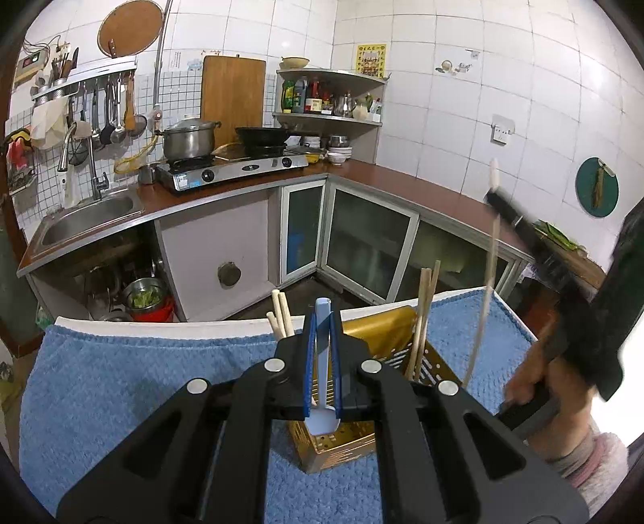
Question: camera to the spot at (304,373) distance pls
Answer: ~7.9 cm.

Question: camera to the spot at (421,294) distance pls
Answer: ~23.2 cm.

Question: camera to the spot at (192,258) distance pls
Answer: ~98.3 cm.

Question: camera to the spot at (390,389) distance pls
Answer: ~6.6 cm.

Question: camera to the spot at (190,389) distance pls
Answer: ~6.3 cm.

Question: camera to the spot at (292,362) distance pls
Answer: ~8.4 cm.

Question: Distance of the spot at (137,136) from the lens?
Answer: ~91.6 cm.

